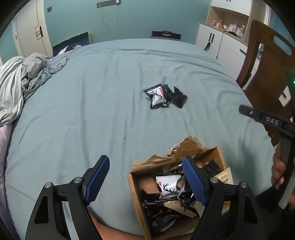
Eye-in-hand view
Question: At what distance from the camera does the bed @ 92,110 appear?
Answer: around 12.1 in

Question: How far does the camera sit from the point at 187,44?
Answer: around 28.3 in

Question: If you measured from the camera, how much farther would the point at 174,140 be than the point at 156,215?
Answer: around 4.0 in

